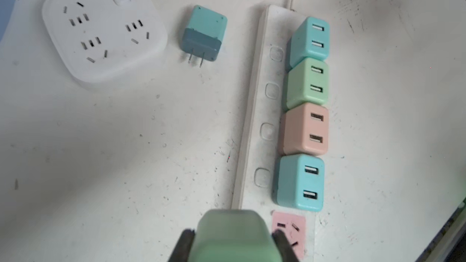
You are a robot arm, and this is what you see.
Query: If the long white power strip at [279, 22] were nudged slightly to the left in the image, would the gap between it and the dark teal plug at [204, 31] in the photo shrink? Answer in JSON.
Result: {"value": "yes"}
Query: Would moving the long white power strip a bit to the right, as the camera sees it, bring it sideways closer to the dark teal plug? Answer in JSON.
Result: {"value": "no"}
